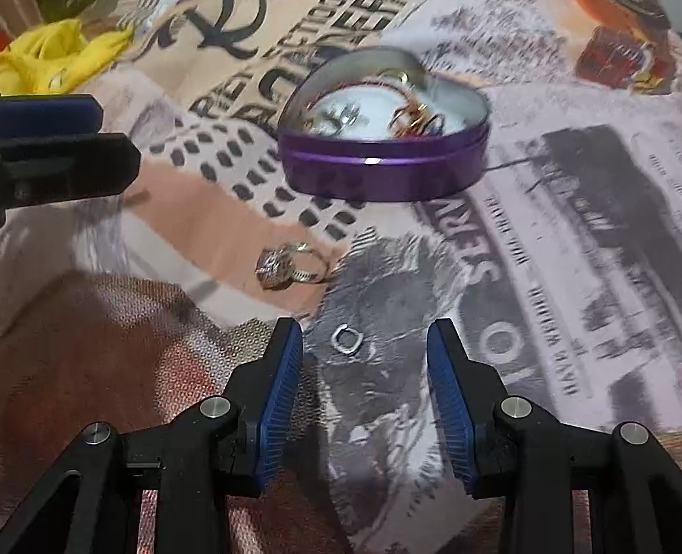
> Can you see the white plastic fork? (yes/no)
no
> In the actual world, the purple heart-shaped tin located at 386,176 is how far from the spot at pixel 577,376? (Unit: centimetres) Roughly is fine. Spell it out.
eleven centimetres
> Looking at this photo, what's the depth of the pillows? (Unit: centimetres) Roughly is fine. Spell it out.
not in this picture
